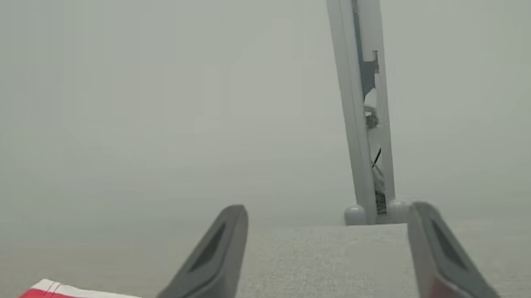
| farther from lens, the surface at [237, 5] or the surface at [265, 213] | The surface at [265, 213] |
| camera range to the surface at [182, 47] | 683 mm |
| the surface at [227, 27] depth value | 652 mm |
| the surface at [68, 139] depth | 805 mm |
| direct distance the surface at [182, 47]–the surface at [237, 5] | 116 mm |
